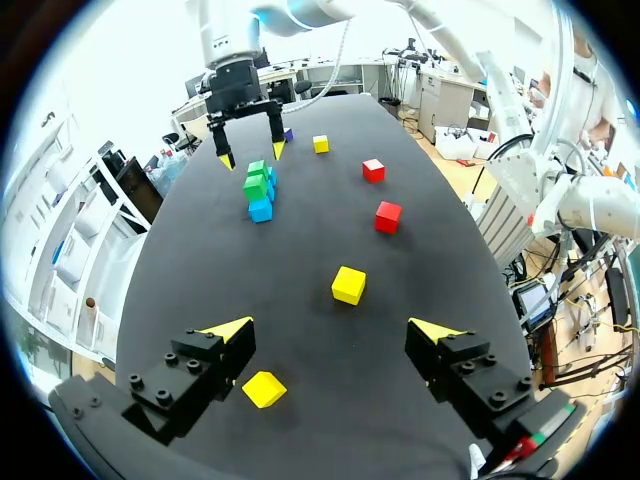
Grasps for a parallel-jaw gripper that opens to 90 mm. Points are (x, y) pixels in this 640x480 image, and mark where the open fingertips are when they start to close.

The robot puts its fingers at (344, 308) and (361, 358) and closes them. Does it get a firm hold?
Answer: No

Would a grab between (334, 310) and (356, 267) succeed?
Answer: Yes

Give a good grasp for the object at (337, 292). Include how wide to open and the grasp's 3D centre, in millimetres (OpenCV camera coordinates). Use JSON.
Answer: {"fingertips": [[329, 282], [370, 295]], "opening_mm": 53, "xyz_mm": [23, 54, 249]}

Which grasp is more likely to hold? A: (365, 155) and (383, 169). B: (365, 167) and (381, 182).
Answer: B

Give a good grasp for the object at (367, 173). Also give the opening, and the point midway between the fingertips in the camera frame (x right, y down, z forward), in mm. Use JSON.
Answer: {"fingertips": [[361, 178], [386, 172]], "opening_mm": 53, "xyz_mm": [82, -128, 368]}

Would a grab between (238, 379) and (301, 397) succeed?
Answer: Yes

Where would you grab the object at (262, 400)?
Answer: [[252, 371], [284, 406]]

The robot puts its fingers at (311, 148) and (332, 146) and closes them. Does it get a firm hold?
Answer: Yes

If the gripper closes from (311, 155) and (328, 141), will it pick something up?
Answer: Yes

